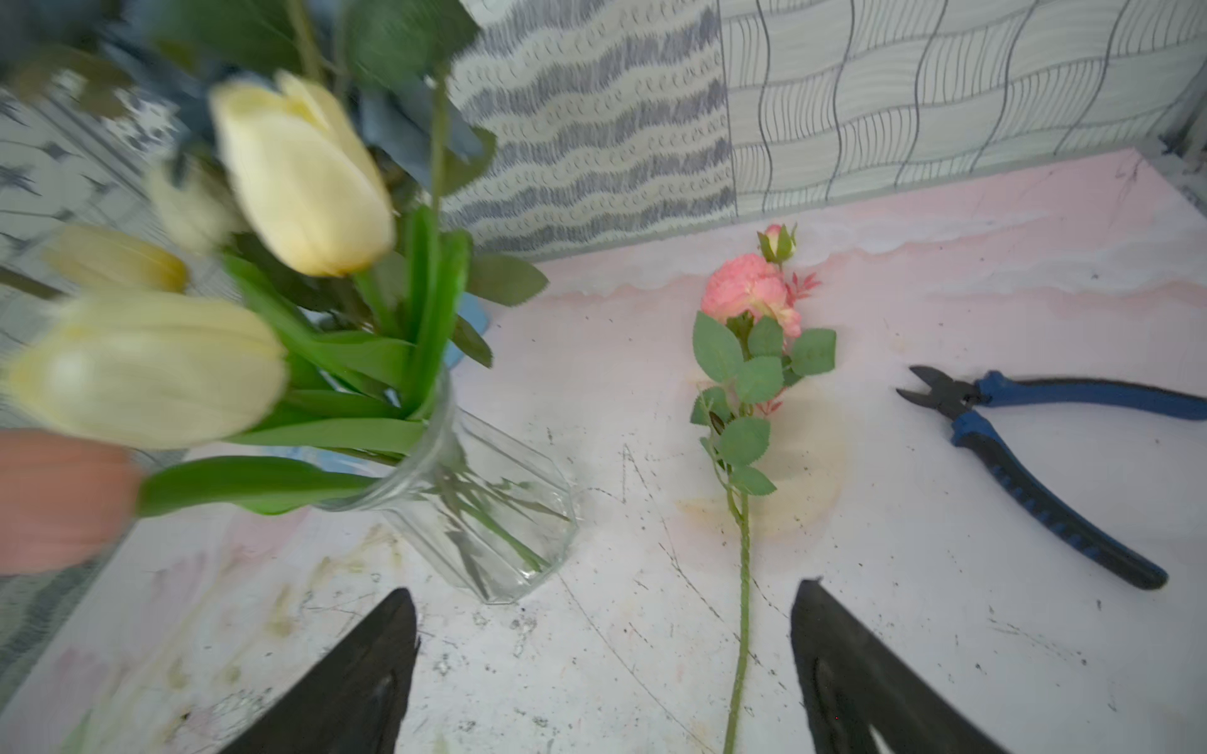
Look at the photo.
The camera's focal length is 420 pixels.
A cursor meant for the deeper pink rose near (x=744, y=286) was placed on the bloom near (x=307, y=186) by mistake. Which direction, as seen in this photo, corrects it: right or left?
=> Right.
Which arrow key, right or left, moves a cursor on this image from the bloom toward the deeper pink rose near (x=744, y=286)?
=> Right.
When rendering a z-buffer whose values increase with distance from the camera, which has the larger value, the deeper pink rose near (x=744, y=286) or the bloom?
=> The deeper pink rose.
